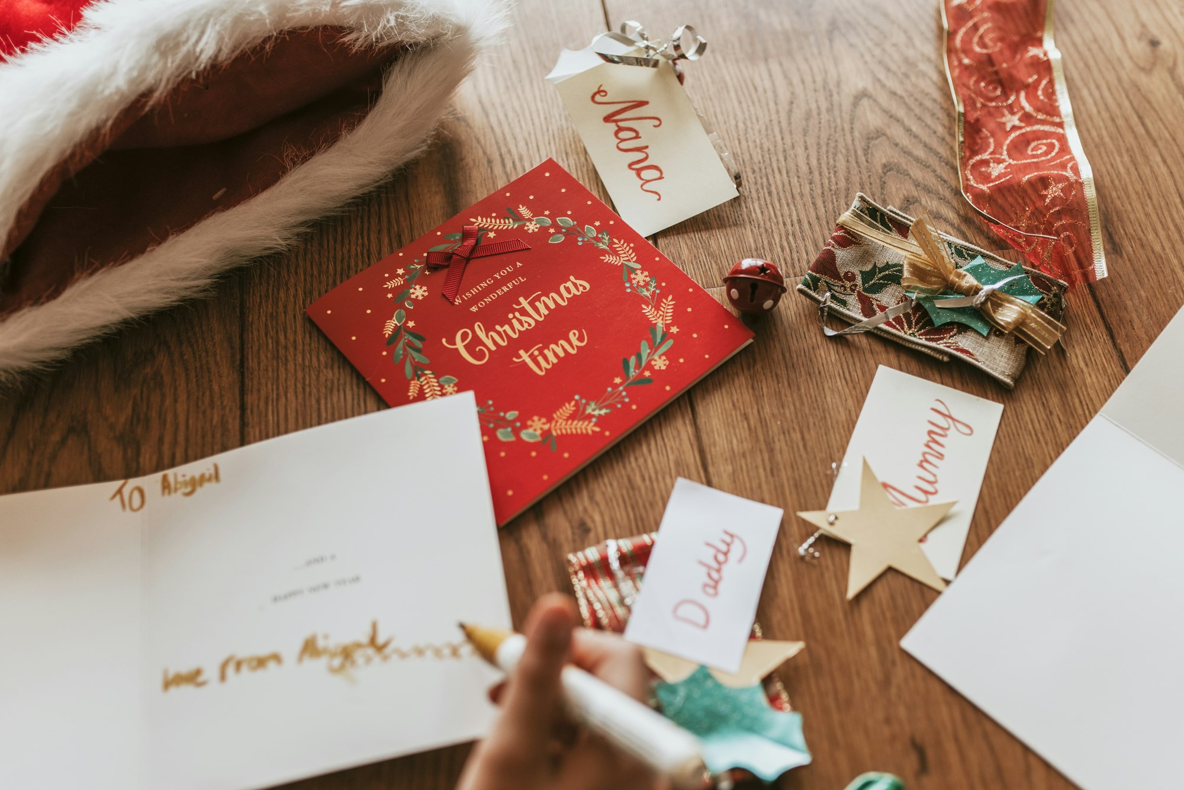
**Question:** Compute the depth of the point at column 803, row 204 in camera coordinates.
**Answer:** ~41.3 centimetres

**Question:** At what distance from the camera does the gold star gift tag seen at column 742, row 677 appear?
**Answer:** ~32.1 centimetres

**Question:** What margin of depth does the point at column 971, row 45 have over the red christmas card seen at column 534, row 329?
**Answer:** ~6.5 centimetres

